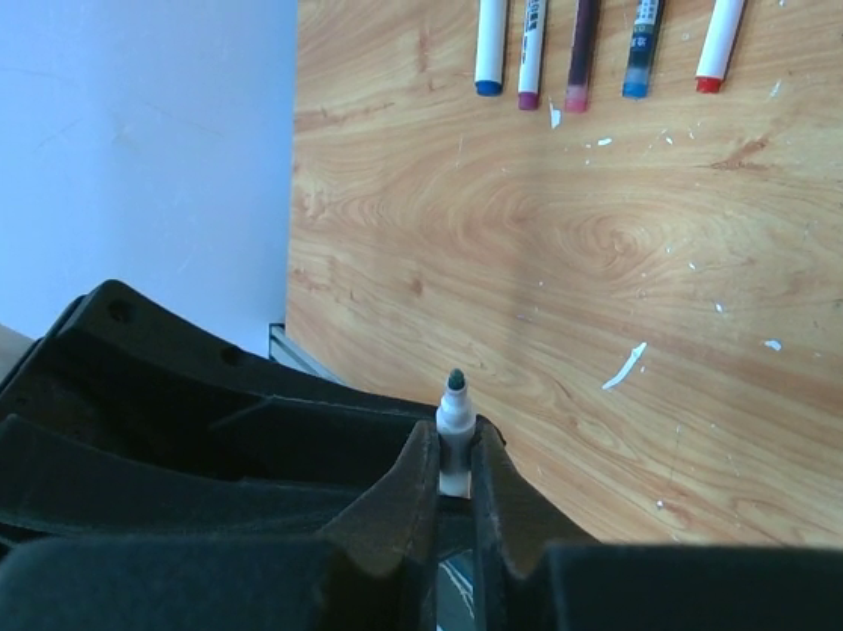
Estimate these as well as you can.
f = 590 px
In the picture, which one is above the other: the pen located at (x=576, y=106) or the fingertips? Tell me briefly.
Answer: In the picture, the pen located at (x=576, y=106) is above the fingertips.
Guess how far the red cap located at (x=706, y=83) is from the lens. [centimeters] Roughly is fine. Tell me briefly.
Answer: Close to 22 centimeters.
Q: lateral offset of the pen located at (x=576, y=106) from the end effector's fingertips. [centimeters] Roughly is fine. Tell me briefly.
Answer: Maybe 6 centimeters right.
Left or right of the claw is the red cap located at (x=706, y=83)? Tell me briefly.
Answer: My answer: right.
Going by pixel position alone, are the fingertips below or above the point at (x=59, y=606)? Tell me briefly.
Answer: In the camera image, the fingertips are above the point at (x=59, y=606).
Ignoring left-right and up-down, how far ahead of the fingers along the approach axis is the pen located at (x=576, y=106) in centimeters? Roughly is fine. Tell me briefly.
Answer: 20 centimeters along the approach axis.
